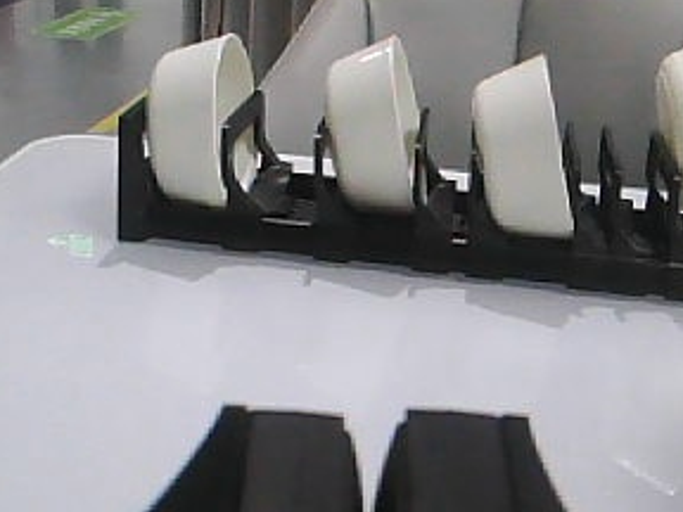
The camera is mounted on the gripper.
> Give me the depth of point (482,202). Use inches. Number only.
28.2
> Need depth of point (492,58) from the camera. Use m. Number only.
1.040
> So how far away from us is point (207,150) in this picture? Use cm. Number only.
70.2
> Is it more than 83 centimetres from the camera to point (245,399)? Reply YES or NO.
NO
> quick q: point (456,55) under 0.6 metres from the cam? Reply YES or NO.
NO
